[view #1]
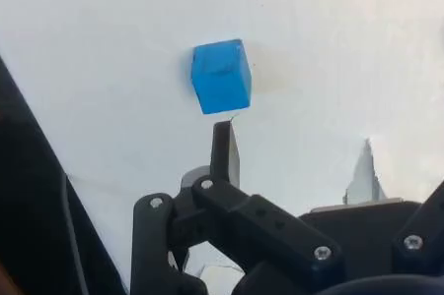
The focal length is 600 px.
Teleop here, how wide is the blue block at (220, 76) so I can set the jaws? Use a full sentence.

The blue block at (220, 76) has a width of 60 mm.

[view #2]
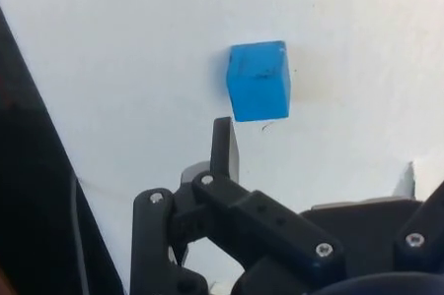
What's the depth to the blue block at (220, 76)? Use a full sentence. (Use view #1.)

The blue block at (220, 76) appears at a camera distance of 568 mm.

